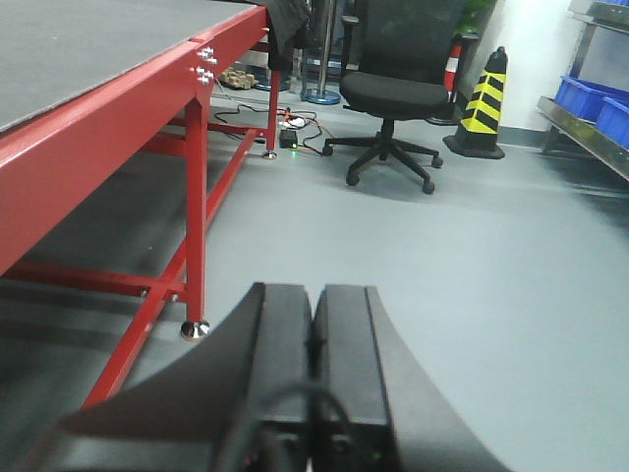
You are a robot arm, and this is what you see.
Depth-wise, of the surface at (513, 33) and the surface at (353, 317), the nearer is the surface at (353, 317).
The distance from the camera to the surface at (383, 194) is 7.7 ft.
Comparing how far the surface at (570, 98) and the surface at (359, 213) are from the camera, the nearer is the surface at (359, 213).
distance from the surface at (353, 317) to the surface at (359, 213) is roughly 6.7 ft
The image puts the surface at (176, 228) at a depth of 5.9 ft.
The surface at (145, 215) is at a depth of 6.1 ft.
